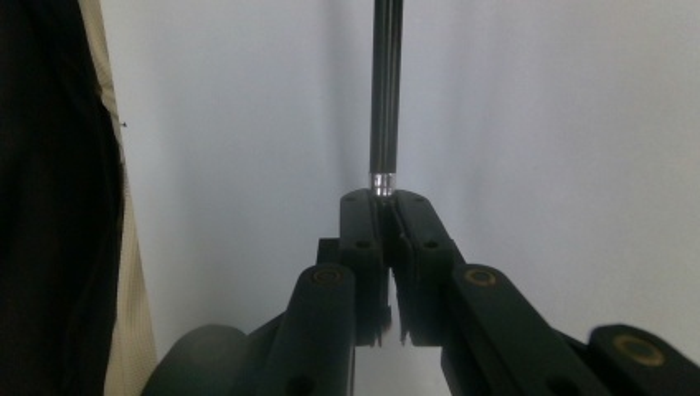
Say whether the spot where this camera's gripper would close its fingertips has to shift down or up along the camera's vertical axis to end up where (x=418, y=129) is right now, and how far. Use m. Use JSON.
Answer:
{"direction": "up", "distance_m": 0.036}

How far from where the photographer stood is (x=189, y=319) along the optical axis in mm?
161

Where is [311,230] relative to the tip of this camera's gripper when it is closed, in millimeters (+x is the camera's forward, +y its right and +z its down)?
(47, -26, 8)

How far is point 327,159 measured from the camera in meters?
0.158

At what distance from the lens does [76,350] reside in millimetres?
231

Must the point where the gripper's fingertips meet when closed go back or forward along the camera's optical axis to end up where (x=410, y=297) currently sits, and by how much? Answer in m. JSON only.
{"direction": "back", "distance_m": 0.035}

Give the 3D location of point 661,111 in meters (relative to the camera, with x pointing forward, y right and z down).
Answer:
(0.152, 0.133, -0.037)

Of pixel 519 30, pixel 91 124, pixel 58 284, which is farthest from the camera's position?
pixel 91 124

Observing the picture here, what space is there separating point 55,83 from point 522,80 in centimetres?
27.5

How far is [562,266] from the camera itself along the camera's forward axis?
156 millimetres

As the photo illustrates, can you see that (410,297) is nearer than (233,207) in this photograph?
Yes

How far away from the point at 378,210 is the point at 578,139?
0.364 ft

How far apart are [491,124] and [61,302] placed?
268 millimetres

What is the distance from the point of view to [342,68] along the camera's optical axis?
15.7 cm

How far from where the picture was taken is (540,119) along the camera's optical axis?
15.5 centimetres

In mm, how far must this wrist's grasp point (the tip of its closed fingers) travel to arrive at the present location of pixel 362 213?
22

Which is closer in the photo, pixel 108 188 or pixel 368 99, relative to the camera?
pixel 368 99

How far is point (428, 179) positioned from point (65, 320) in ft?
0.788

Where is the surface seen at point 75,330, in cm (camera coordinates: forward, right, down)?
(22.9, -17.6, 8.6)

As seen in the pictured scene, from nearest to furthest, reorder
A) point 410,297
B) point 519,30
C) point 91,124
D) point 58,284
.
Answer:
point 410,297 → point 519,30 → point 58,284 → point 91,124

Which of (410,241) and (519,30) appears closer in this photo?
(410,241)

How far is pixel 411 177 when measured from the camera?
157 mm

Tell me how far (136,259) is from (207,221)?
10.2cm

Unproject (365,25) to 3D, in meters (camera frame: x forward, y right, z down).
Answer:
(0.156, 0.007, -0.075)

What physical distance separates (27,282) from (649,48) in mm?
340

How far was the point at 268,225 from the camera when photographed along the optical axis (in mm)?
159

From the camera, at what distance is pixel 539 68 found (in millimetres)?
154
